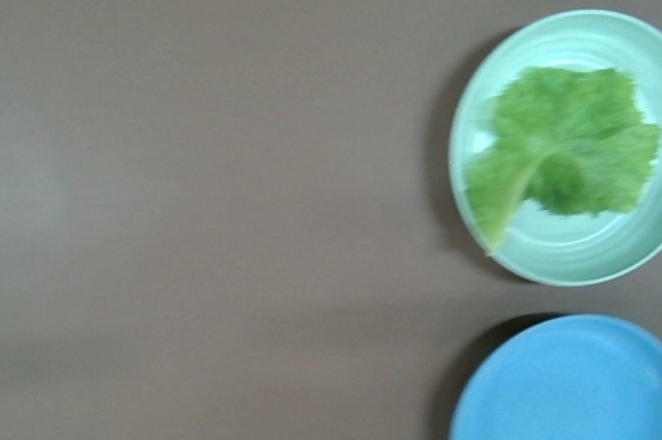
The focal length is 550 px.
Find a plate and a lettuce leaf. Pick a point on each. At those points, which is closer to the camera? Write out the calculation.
Plate: pixel (570, 428), depth ≈ 44.8 cm
Lettuce leaf: pixel (575, 148), depth ≈ 39.8 cm
Compare the depths: 39.8 < 44.8
Closer: lettuce leaf
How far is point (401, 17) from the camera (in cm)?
40.0
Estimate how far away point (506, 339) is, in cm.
44.1
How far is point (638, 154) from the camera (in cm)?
40.3
